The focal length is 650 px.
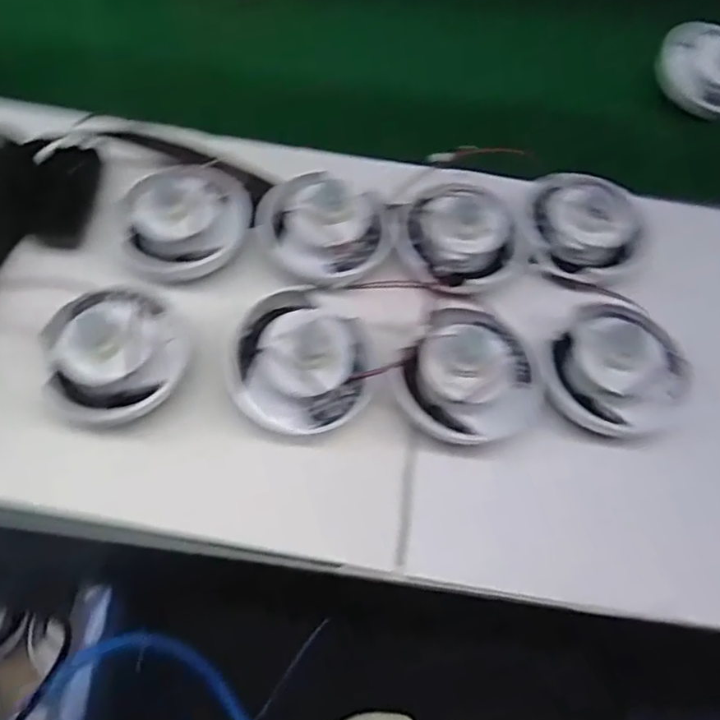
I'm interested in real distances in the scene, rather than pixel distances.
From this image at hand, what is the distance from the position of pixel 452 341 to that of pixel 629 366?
5.08 inches

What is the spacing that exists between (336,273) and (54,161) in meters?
0.285

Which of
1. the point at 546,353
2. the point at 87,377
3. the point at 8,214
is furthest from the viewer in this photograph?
the point at 8,214

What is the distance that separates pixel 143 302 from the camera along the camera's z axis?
49.7cm

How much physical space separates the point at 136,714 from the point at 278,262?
0.387 m

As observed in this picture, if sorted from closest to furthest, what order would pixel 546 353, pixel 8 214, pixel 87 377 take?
pixel 87 377
pixel 546 353
pixel 8 214

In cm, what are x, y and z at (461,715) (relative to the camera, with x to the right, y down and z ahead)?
(8.0, 28.2, 55.1)

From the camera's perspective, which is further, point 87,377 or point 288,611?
point 288,611

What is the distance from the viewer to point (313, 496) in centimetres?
51.0

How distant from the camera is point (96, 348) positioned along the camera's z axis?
0.457 m

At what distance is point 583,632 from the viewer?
54.5cm

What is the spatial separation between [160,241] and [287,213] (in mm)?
105

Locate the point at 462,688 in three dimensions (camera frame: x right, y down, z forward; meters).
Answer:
(0.082, 0.264, 0.556)

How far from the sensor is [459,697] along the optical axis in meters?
0.555

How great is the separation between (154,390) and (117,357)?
1.49 inches

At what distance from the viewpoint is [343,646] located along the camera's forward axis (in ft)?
1.886

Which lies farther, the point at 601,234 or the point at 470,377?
the point at 601,234

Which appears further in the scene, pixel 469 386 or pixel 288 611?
pixel 288 611

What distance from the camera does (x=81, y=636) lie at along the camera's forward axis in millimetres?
576

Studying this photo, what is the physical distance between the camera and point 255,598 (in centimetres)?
57.3

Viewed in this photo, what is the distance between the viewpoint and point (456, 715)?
1.809 ft

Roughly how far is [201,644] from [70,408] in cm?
23.8

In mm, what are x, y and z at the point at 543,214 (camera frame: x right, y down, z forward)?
(159, -127, 565)
